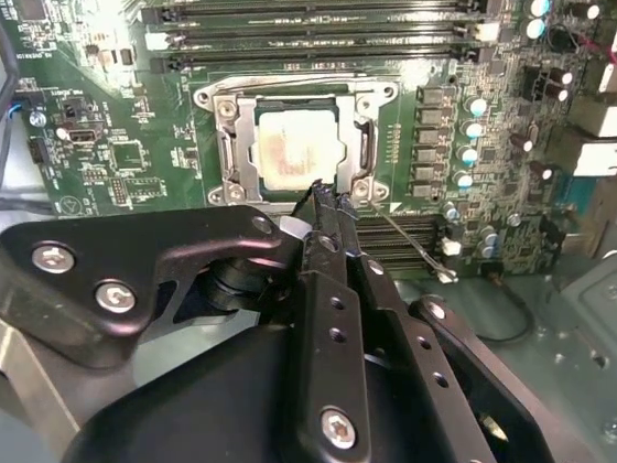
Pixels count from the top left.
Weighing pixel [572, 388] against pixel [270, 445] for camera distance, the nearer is pixel [270, 445].
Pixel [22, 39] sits 20 cm from the camera.
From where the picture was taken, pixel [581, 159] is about 22 cm away.
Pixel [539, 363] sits 22 cm from the camera.
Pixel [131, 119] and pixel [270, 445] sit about 20 cm from each other.
